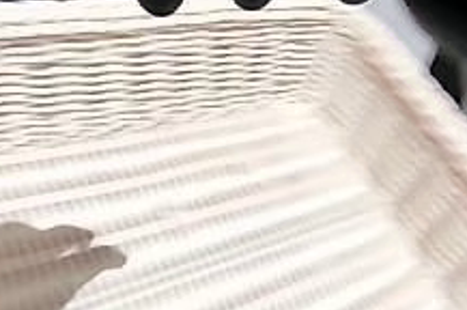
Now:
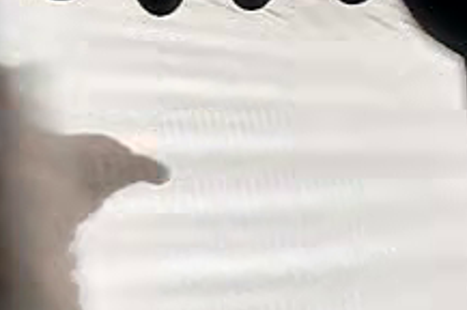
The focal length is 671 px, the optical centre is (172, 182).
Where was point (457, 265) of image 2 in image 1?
out of view
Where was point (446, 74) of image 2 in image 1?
[321, 150]
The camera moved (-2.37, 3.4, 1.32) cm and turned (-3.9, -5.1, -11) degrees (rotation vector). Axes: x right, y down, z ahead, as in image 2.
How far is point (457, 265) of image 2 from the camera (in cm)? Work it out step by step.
Same point in image 1: out of view, so can't triangulate
Depth by eye: about 31.4 cm
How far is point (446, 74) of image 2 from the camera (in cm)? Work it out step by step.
Same point in image 1: (321, 150)
Lens distortion: small
Corrected for the turn = (321, 150) rotated by (3.9, 5.1, 11) degrees = (393, 139)
Parallax in y = 139 - 74 = 65 px
Pixels from centre = 139 - 182 = -43 px
Depth = (focal length * move down - pixels from centre * move ahead) / parallax = (671 * 3.4 - (-43) * 1.32) / 65 = (2281.4 - (-56.76)) / 65 = 2338.16 / 65 = 36.0 cm
